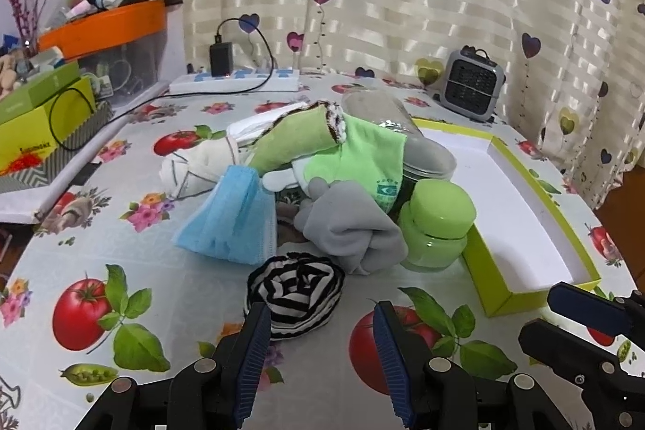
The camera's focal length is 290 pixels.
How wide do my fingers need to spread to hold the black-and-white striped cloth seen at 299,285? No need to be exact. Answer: ~6 cm
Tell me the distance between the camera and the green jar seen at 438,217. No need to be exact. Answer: ~19 cm
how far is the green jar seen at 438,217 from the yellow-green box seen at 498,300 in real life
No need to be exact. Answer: ~8 cm
